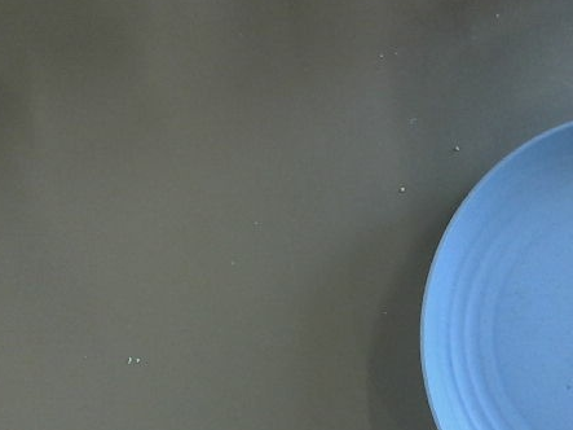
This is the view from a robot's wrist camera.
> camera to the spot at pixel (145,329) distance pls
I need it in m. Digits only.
0.303
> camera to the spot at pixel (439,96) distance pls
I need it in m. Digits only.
0.326
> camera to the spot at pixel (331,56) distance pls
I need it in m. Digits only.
0.326
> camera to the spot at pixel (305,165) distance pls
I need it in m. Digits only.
0.318
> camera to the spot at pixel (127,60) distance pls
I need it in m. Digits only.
0.321
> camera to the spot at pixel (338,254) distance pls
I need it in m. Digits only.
0.313
